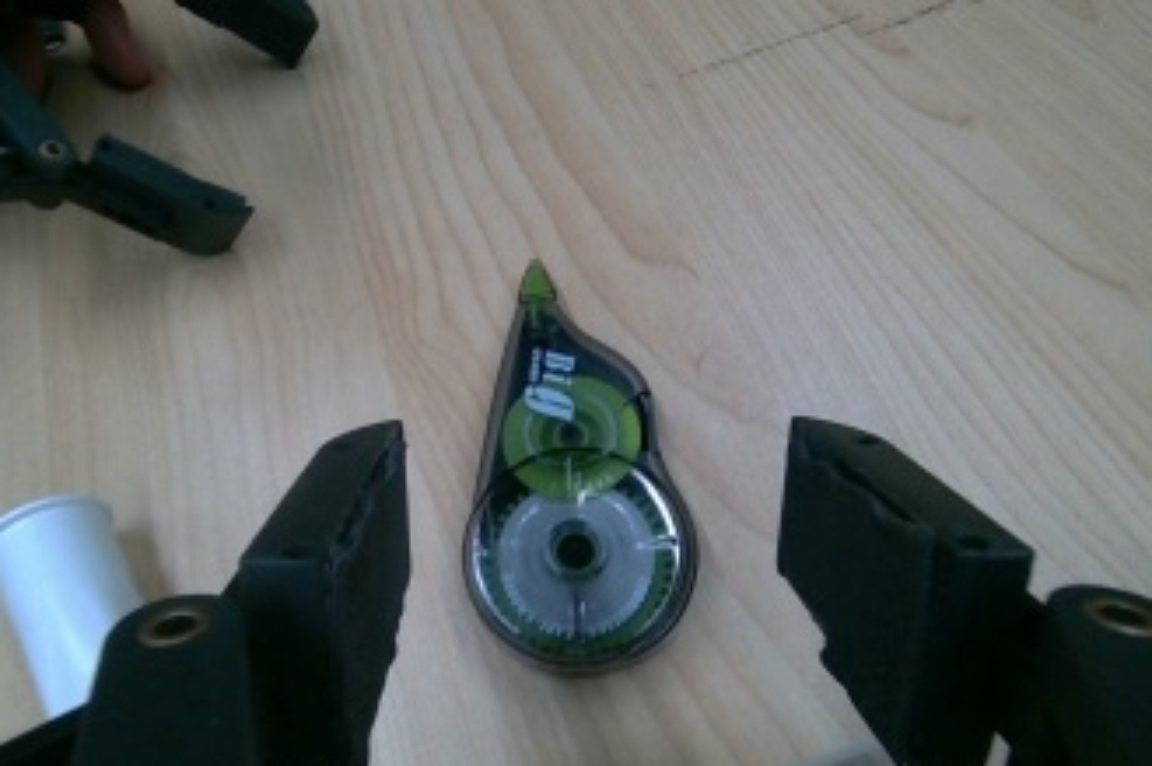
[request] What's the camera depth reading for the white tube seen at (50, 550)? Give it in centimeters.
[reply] 15.8
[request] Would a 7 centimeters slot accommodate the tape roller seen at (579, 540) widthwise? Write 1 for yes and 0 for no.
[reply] 1
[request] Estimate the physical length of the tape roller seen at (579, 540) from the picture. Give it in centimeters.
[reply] 7.1
